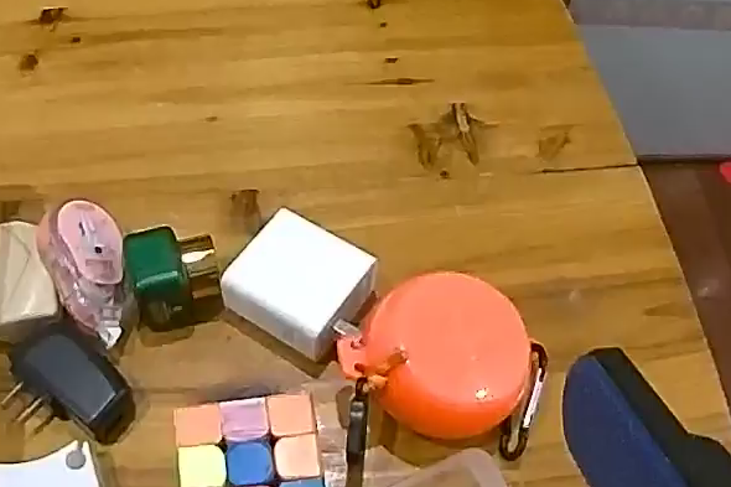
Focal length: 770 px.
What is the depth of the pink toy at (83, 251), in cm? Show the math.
True size ≈ 7.3 cm
Endpoints: (63, 203), (120, 336)
Size in the image = √((120 − 63)² + (336 − 203)²) = 145 px
Distance from the camera = focal length × true size ÷ size in the image = 770 × 7.3 ÷ 145 = 38.8 cm
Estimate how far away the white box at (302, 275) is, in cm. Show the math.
True size ≈ 5.6 cm
Endpoints: (268, 332), (329, 231)
Size in the image = √((329 − 268)² + (332 − 231)²) = 118 px
Distance from the camera = focal length × true size ÷ size in the image = 770 × 5.6 ÷ 118 = 36.5 cm
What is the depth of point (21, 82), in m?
0.50
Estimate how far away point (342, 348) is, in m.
0.32
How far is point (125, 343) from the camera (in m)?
0.36
